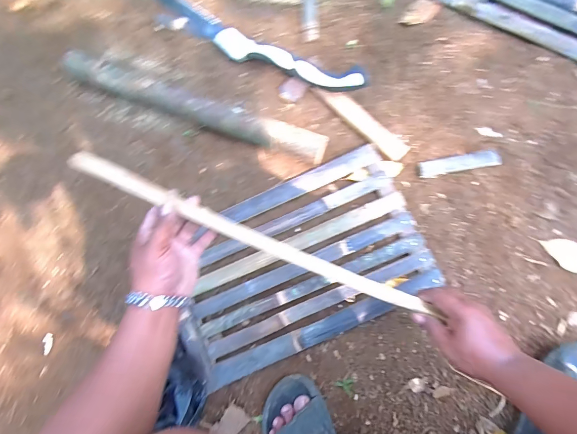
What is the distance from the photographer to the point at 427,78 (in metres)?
0.64

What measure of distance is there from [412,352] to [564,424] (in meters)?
0.28

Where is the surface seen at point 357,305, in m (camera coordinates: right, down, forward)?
(0.123, 0.158, 0.572)

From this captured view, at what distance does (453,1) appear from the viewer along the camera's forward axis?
0.64 metres

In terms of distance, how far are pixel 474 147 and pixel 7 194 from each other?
979 mm

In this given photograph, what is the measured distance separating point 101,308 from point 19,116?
0.47 m

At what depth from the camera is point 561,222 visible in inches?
22.45

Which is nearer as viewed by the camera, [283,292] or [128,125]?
[283,292]

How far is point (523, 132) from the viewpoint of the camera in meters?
0.60

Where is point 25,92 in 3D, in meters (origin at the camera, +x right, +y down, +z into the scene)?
(-0.597, -0.282, 0.747)

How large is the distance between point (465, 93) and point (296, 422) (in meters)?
0.68

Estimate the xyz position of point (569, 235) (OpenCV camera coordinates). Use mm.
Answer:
(508, 33, 570)

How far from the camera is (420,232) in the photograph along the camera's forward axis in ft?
1.95

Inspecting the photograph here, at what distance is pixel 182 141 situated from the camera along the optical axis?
26.54 inches

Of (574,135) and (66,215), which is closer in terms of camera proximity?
(574,135)

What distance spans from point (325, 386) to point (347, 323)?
0.12 meters

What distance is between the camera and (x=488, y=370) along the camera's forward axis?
1.219 ft

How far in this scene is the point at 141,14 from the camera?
747 mm

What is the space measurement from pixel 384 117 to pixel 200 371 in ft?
1.92

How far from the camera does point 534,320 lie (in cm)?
55.3

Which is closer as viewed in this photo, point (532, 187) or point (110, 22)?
point (532, 187)
